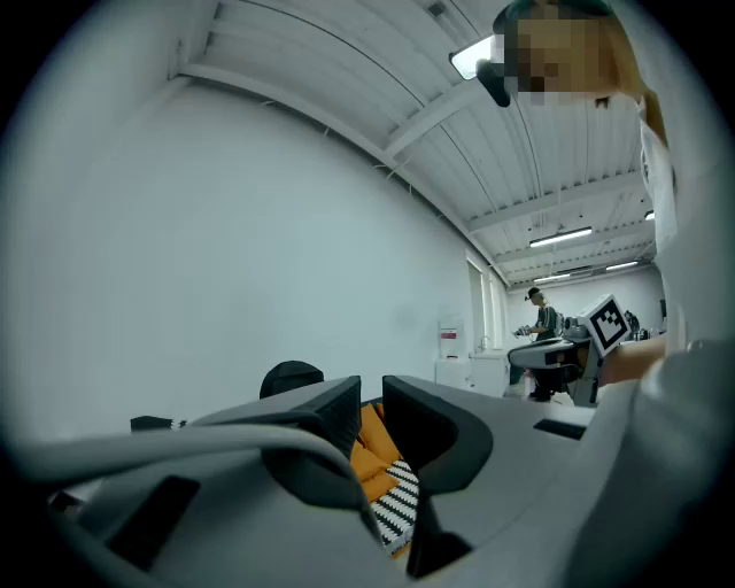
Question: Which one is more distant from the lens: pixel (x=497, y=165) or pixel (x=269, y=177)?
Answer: pixel (x=497, y=165)

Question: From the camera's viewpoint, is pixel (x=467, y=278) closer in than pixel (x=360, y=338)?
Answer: No.

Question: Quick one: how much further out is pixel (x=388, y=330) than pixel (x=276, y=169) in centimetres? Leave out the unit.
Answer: 41.7

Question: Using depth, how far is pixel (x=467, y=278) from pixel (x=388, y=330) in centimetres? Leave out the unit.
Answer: 195.6

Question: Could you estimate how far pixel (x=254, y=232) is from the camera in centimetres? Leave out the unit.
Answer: 75.8

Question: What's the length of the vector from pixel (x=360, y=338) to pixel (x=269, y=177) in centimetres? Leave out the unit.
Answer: 113.1

